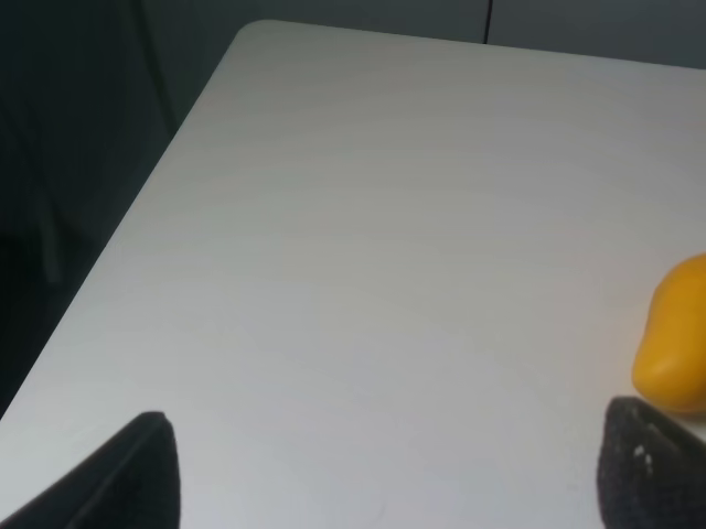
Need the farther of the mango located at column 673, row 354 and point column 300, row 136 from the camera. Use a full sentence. Comparing the mango located at column 673, row 354 with point column 300, row 136, the object at greater depth is point column 300, row 136.
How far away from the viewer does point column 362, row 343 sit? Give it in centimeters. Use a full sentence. Relative to the camera, point column 362, row 343 sits at a depth of 40.3 centimeters.
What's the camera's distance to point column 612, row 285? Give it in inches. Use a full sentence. Point column 612, row 285 sits 17.3 inches from the camera.
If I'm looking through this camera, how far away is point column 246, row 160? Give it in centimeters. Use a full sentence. From the viewpoint of this photo, point column 246, row 160 is 51.5 centimeters away.
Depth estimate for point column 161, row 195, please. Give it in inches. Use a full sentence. The distance from the camera to point column 161, row 195 is 19.2 inches.
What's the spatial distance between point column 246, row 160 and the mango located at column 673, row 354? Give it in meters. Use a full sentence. Between point column 246, row 160 and the mango located at column 673, row 354, the distance is 0.322 meters.
